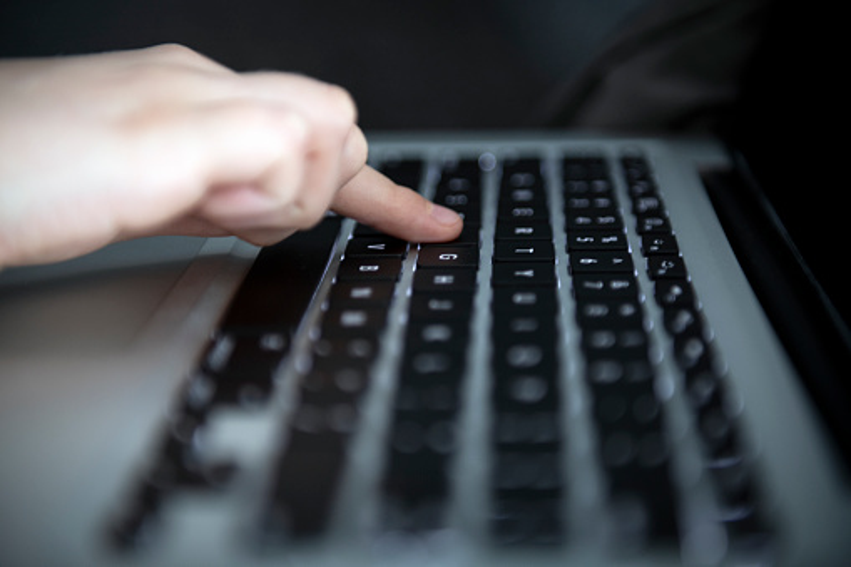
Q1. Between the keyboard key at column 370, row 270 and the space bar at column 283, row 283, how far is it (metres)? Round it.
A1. 0.02 m

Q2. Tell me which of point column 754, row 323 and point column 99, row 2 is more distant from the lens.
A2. point column 99, row 2

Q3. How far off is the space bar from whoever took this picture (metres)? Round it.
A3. 0.27 m

